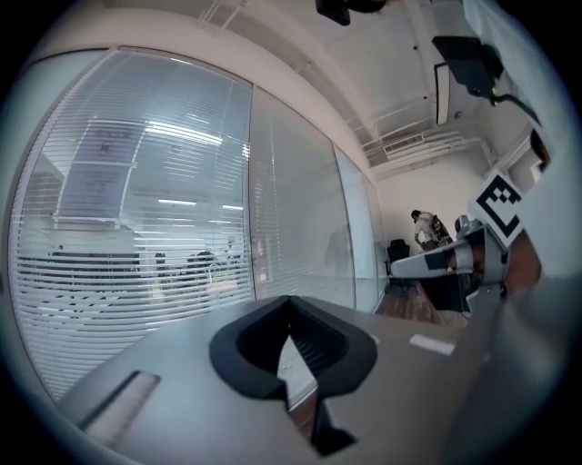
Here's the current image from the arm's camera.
Can you see whether the point at (x=376, y=152) or the point at (x=298, y=163) is farther from the camera? Answer in a sentence. Out of the point at (x=376, y=152) and the point at (x=298, y=163), the one further from the camera is the point at (x=376, y=152).
farther from camera: the point at (x=400, y=214) or the point at (x=210, y=239)? Answer in a sentence. Checking the point at (x=400, y=214) against the point at (x=210, y=239), the farther from the camera turns out to be the point at (x=400, y=214).
distance camera the point at (x=356, y=112)
I need it in meters. Answer in a sentence. From the lens, the point at (x=356, y=112) is about 1.65 meters away.
